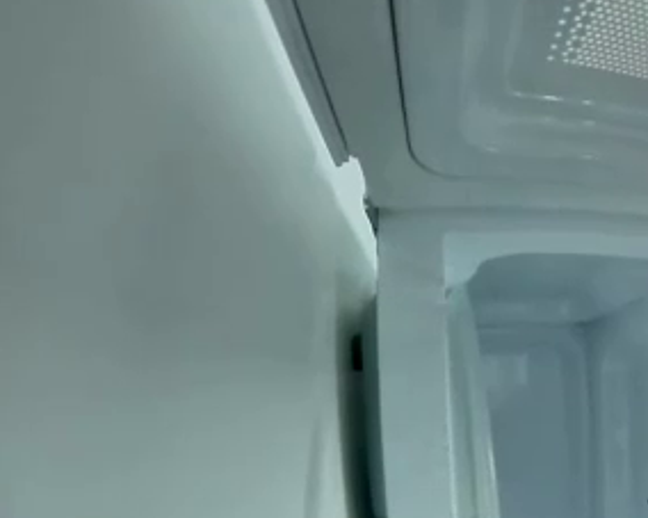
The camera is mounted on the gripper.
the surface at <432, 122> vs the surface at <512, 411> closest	The surface at <432, 122>.
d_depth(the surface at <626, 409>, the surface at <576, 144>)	0.13 meters.
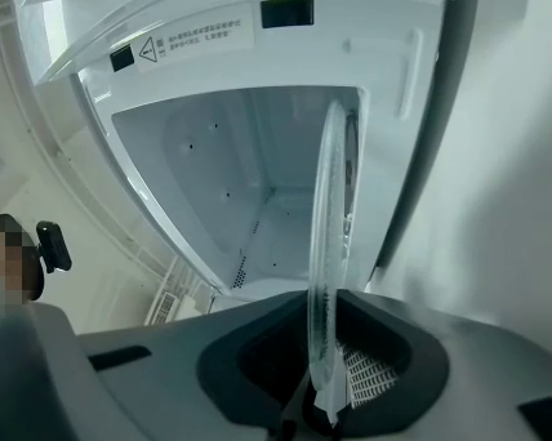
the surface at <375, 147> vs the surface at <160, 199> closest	The surface at <375, 147>.
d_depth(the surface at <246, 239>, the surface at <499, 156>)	0.33 meters.
